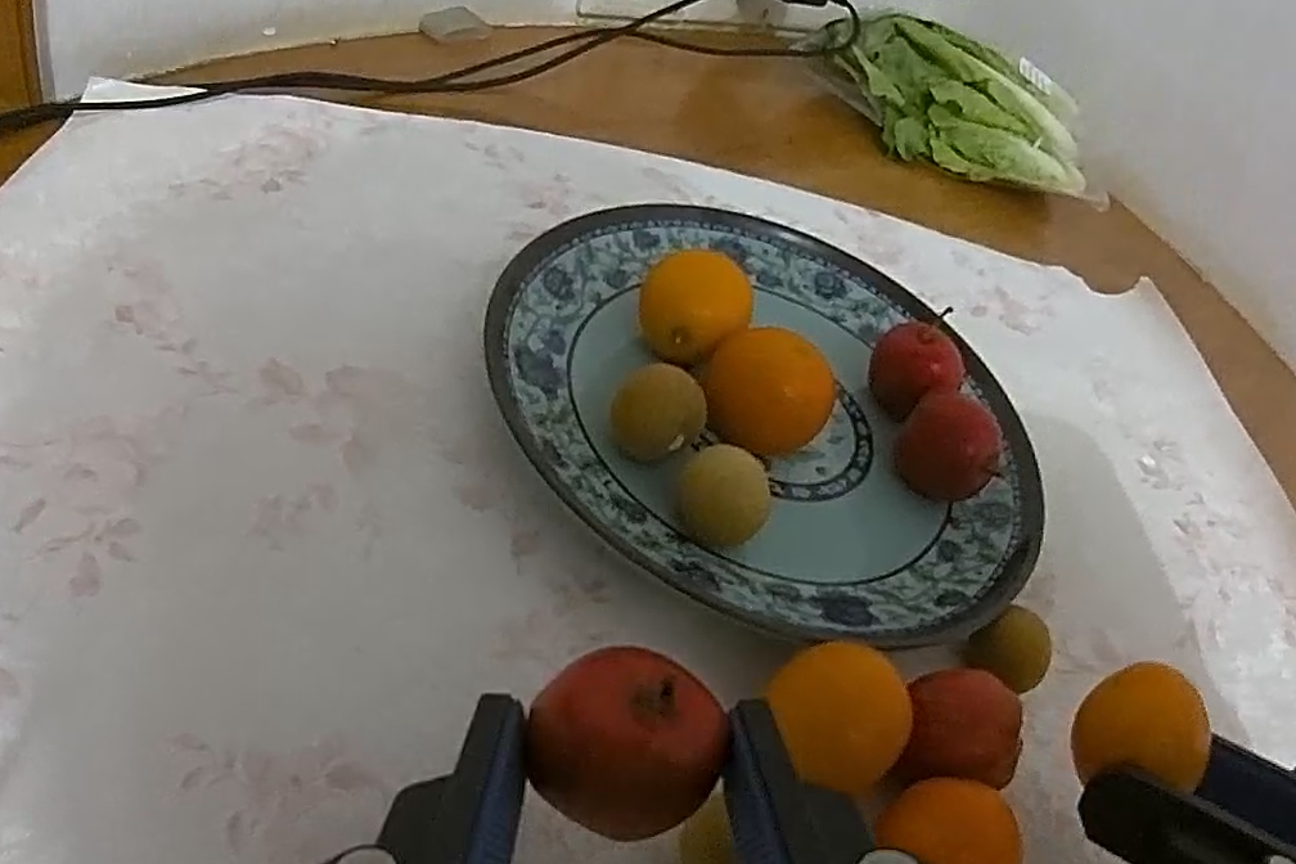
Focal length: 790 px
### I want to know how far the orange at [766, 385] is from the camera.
about 20.0 cm

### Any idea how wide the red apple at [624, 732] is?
about 2.8 cm

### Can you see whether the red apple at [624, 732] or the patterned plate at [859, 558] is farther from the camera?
the patterned plate

